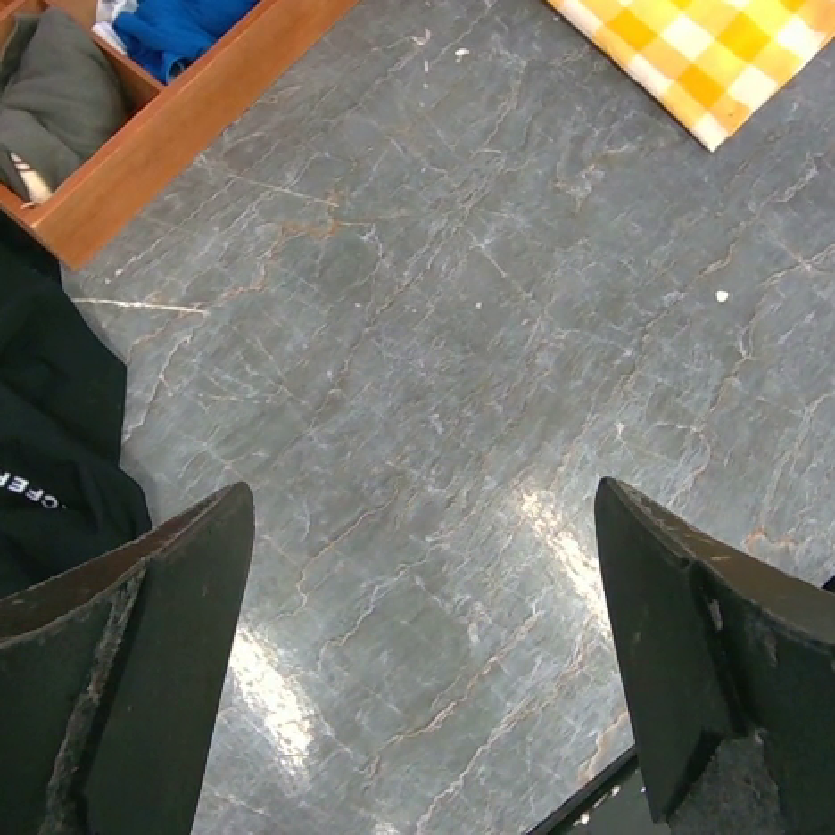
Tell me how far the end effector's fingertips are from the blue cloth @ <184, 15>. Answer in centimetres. I'd put it at 30.8 centimetres.
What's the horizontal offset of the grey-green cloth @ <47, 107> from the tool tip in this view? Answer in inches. About 7.0 inches left.
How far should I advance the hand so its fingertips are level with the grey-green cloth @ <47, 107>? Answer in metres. Roughly 0.233 metres.
